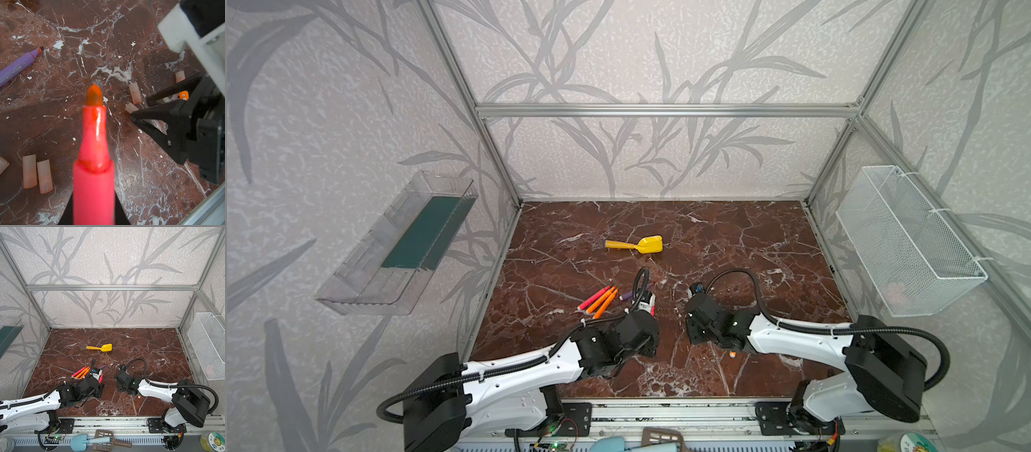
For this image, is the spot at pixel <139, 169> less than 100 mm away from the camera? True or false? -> False.
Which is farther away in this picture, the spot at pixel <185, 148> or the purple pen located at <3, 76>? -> purple pen located at <3, 76>
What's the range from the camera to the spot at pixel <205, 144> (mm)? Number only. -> 111
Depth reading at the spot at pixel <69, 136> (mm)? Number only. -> 186
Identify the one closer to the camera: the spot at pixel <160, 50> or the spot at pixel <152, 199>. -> spot at pixel <152, 199>
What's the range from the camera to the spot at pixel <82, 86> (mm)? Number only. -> 214
